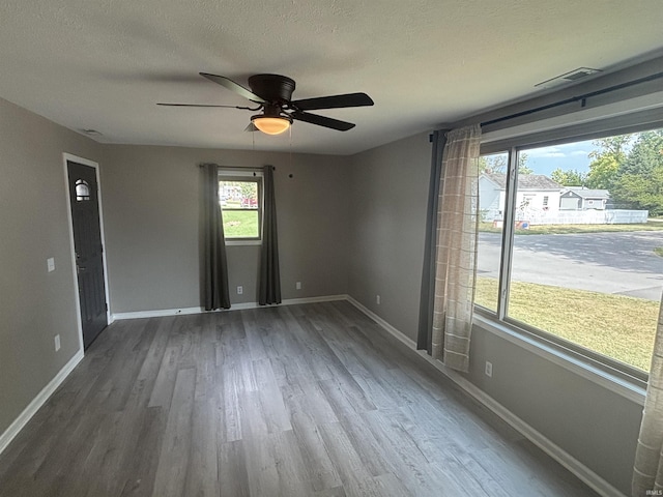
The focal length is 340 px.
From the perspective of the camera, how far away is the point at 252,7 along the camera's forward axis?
130 centimetres

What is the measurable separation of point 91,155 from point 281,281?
2.99m

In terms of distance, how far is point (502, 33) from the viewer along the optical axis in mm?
1479

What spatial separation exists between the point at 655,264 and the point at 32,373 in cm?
429

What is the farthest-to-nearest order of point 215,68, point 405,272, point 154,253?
point 154,253 > point 405,272 > point 215,68

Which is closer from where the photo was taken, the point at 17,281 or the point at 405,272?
the point at 17,281

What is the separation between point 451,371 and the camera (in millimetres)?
3270

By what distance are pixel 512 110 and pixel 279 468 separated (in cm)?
297

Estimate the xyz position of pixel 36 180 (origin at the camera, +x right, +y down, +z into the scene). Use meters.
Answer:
(-2.47, -0.57, 2.87)

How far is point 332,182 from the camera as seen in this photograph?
18.1 ft

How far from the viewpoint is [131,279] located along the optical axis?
4.77 m

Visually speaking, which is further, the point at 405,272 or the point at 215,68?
the point at 405,272

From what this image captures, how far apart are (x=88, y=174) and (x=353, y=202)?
11.7ft

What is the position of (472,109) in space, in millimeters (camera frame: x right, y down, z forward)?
(1125, -1108, 2719)

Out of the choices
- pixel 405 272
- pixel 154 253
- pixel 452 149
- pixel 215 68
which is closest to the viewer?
pixel 215 68

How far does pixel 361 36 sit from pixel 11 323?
2986 mm

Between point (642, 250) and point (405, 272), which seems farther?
point (405, 272)

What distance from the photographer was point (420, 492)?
78.0 inches

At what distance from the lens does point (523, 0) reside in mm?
1232

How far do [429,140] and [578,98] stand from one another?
4.87 ft

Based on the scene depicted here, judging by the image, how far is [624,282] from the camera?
79.7 inches

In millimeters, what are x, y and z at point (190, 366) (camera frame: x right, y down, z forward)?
(-1445, 1201, 3492)

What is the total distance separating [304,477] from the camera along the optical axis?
208 centimetres
